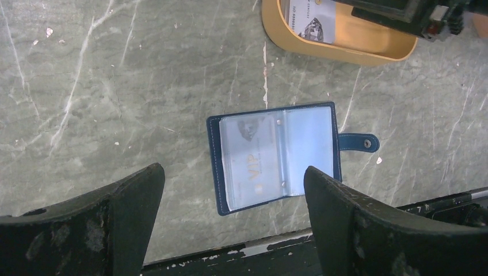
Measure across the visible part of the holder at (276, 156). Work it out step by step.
True size ~ 18.7 cm
Edge pixels: (212, 166), (379, 145)
Size in the image = sqrt((379 - 212)**2 + (166 - 145)**2) = 168 px
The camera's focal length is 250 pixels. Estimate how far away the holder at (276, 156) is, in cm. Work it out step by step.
Distance from the camera = focal length * true size / size in the image = 250 * 18.7 / 168 = 27.8 cm
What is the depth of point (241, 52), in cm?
25.7
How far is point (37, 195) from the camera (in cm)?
20.2
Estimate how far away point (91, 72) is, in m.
0.210
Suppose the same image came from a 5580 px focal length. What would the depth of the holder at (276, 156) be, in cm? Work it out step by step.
Distance from the camera = focal length * true size / size in the image = 5580 * 18.7 / 168 = 621.1 cm
